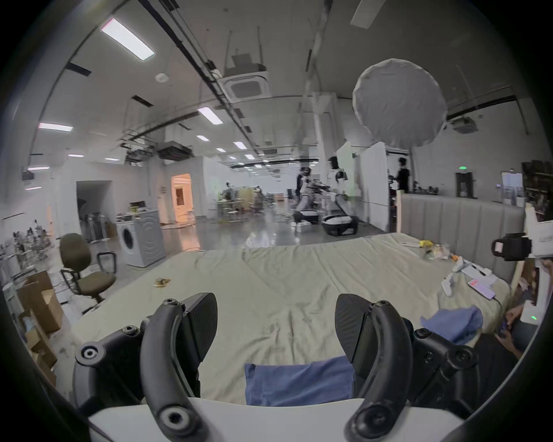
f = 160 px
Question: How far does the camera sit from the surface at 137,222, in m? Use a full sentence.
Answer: From where the picture was taken, the surface at 137,222 is about 1.852 m away.

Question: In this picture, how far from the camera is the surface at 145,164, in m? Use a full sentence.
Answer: The surface at 145,164 sits 5.919 m from the camera.

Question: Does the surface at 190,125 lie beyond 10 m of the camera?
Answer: no

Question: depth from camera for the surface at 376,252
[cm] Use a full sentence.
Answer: The camera sees the surface at 376,252 at a depth of 92.1 cm.

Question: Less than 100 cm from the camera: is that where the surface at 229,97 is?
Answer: no

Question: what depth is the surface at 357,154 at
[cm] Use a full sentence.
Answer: The surface at 357,154 sits 381.7 cm from the camera.

